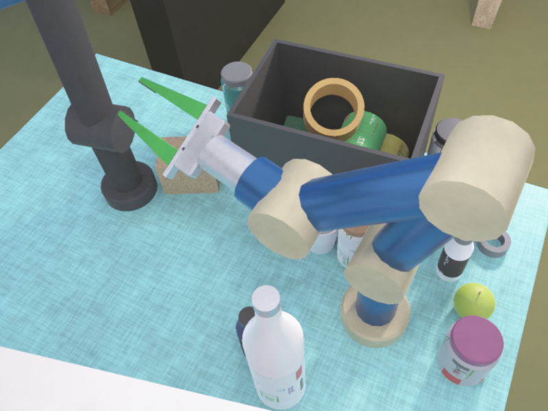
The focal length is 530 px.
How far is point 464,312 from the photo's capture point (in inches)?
31.79

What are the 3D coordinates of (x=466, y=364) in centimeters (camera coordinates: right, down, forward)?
(26.4, 21.7, 71.9)

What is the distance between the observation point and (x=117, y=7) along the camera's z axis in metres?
2.631

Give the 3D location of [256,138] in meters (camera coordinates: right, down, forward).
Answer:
(-0.028, -0.109, 0.846)

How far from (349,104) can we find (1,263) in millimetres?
700

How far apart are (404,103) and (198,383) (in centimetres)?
58.0

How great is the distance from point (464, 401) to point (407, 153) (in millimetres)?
435

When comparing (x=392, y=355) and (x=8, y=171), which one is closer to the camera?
(x=392, y=355)

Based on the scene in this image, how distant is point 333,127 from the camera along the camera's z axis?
40.96 inches

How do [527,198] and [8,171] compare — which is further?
[8,171]

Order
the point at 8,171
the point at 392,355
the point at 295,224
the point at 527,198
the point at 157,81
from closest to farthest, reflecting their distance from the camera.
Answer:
1. the point at 295,224
2. the point at 392,355
3. the point at 527,198
4. the point at 8,171
5. the point at 157,81

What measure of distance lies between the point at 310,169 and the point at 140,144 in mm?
595

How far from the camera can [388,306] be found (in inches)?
29.52

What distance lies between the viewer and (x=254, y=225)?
2.036 ft

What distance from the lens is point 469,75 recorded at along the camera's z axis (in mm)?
2211

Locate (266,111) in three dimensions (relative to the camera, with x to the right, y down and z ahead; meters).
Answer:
(-0.015, -0.174, 0.976)

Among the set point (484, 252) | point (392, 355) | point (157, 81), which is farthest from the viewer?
point (157, 81)

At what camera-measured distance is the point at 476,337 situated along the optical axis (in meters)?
0.723

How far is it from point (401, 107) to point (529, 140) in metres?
0.455

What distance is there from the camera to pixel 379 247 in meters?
0.646

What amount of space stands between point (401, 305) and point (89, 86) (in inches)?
23.01

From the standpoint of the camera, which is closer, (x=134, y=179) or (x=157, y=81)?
(x=134, y=179)

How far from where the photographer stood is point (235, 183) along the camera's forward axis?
2.094 feet
